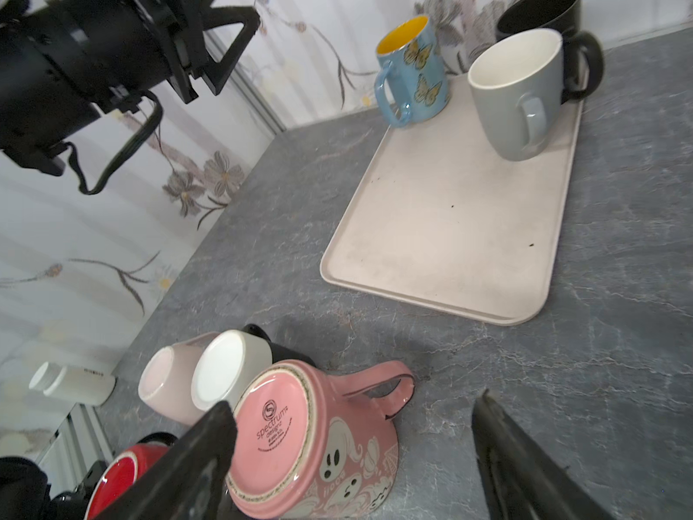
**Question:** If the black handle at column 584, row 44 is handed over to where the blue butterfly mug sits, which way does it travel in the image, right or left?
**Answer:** left

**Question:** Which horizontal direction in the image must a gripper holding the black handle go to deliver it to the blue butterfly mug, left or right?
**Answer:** left

